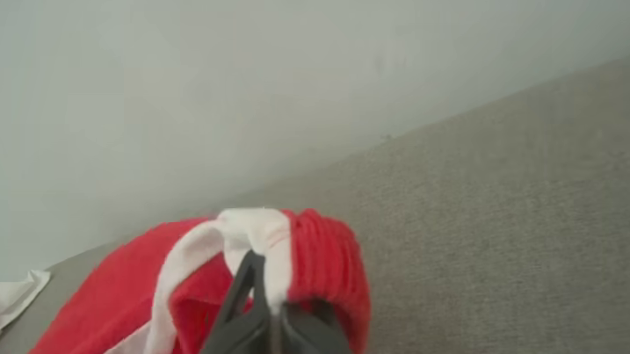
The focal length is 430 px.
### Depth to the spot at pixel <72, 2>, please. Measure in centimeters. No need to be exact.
About 46 cm.

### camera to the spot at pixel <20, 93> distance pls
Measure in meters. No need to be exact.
About 0.55 m.

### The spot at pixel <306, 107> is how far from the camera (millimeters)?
About 484 mm.

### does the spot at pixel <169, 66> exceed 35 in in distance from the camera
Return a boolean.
False

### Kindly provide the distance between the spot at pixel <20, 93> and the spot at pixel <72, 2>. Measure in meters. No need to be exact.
About 0.17 m.

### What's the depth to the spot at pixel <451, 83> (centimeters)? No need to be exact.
About 44 cm.

